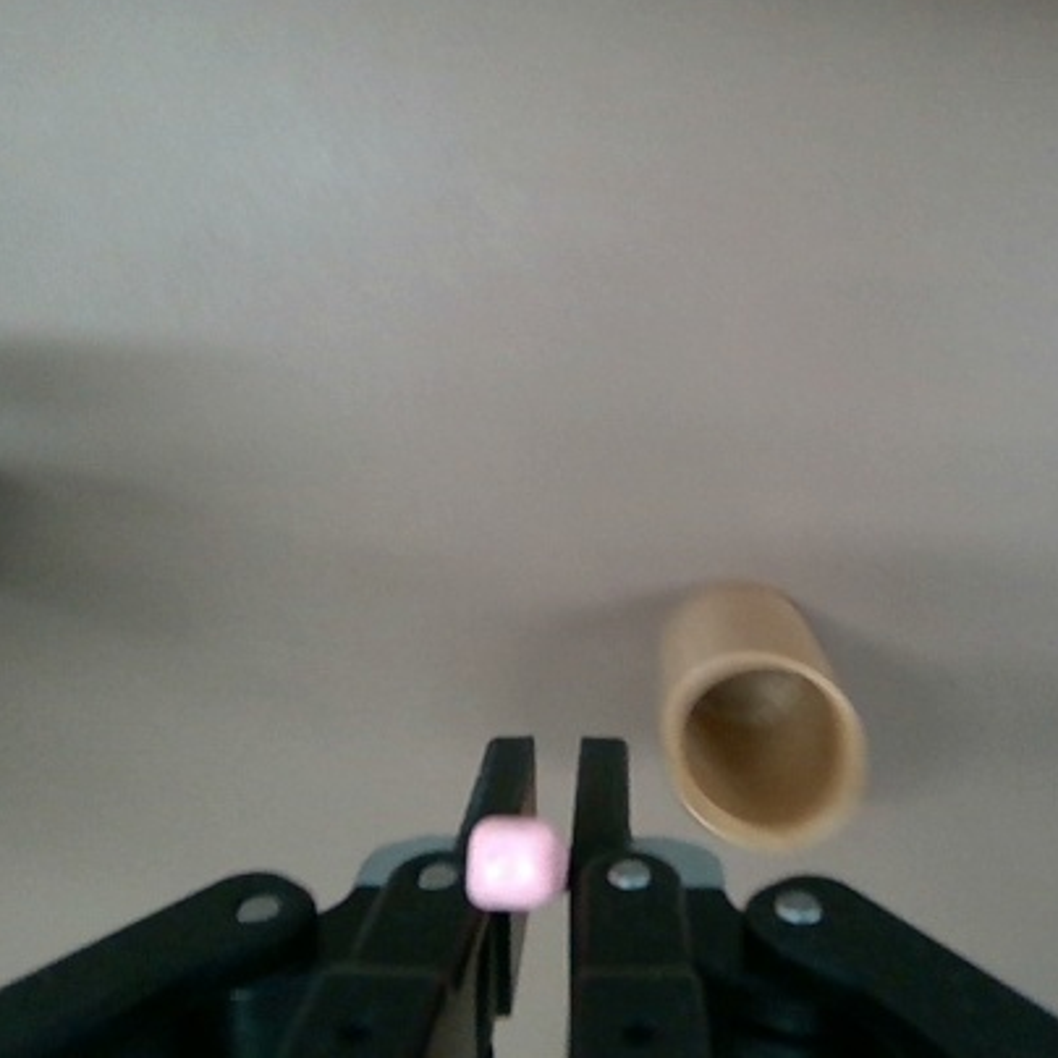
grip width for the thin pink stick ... 1.2 centimeters.
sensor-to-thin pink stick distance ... 12.0 centimeters.
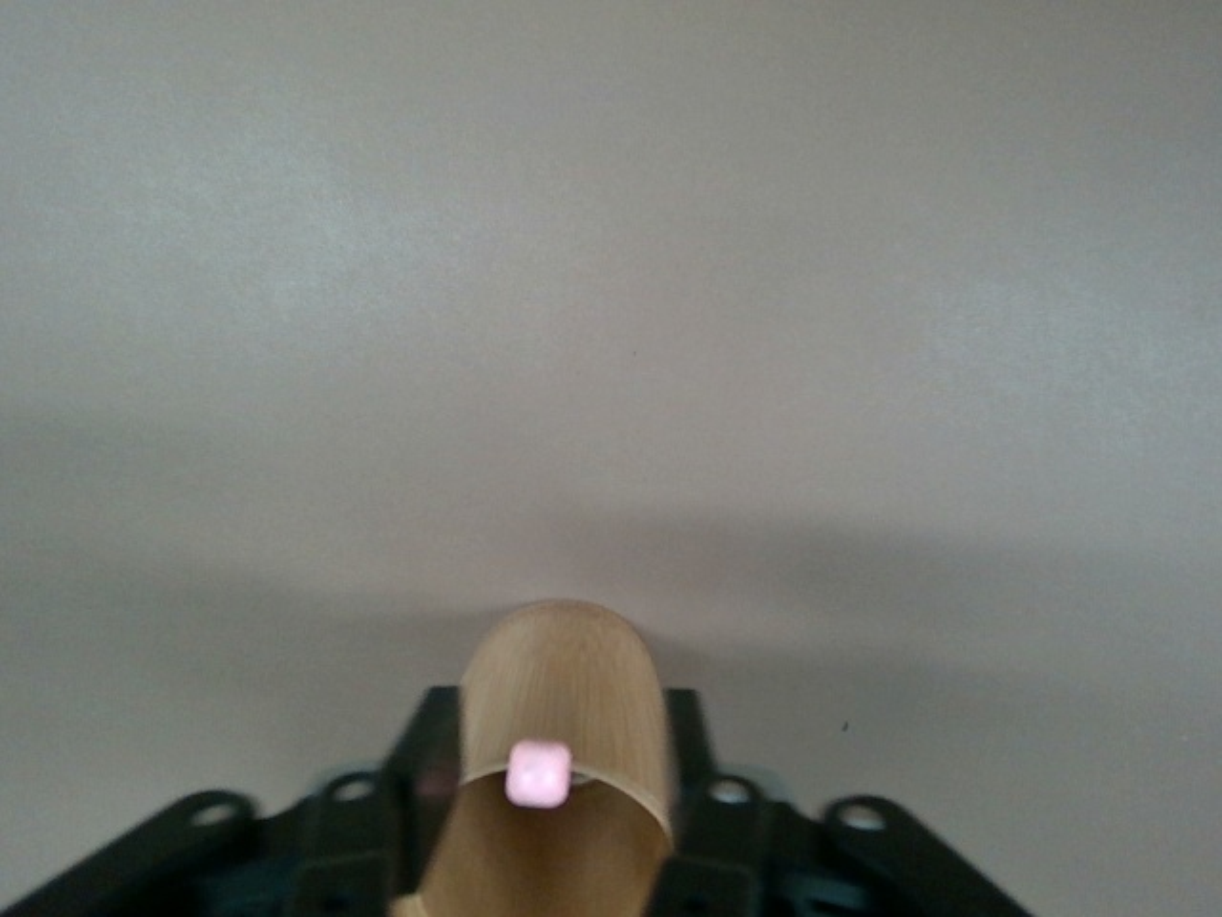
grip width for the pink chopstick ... 1.4 centimeters.
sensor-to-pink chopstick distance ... 15.6 centimeters.
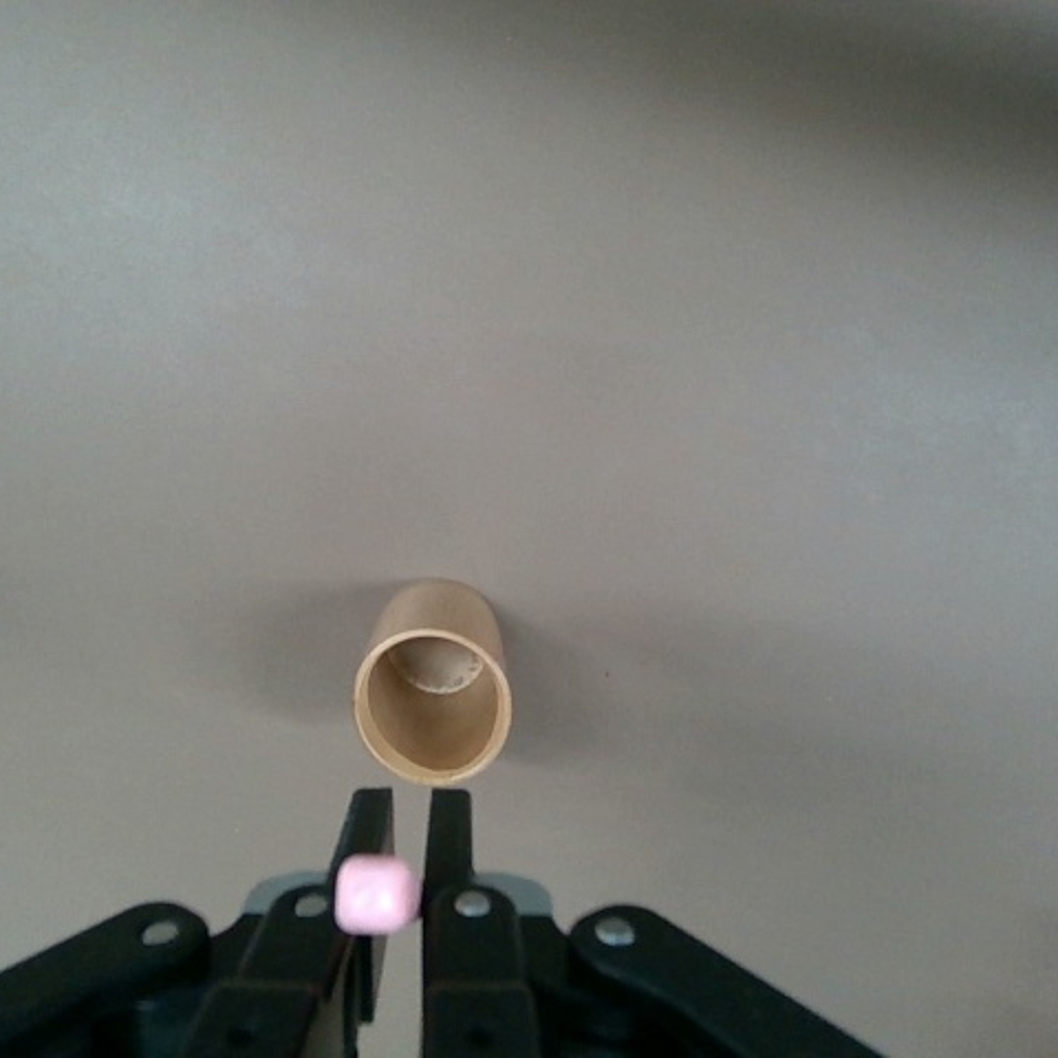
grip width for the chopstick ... 1.2 centimeters.
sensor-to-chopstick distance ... 12.0 centimeters.
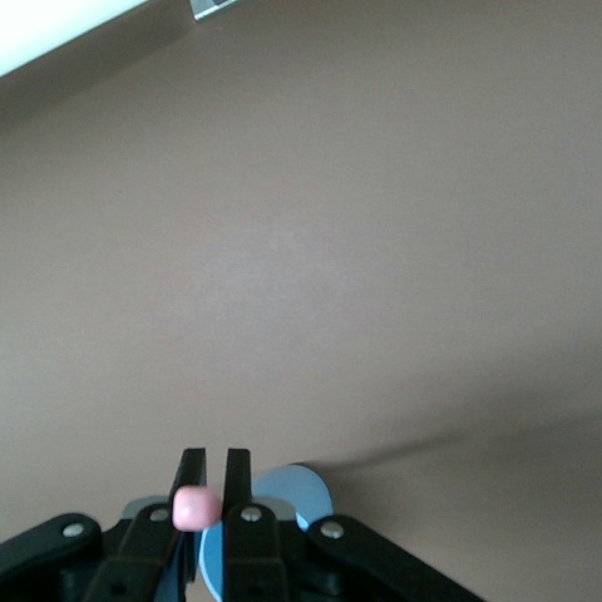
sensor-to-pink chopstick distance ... 11.7 centimeters.
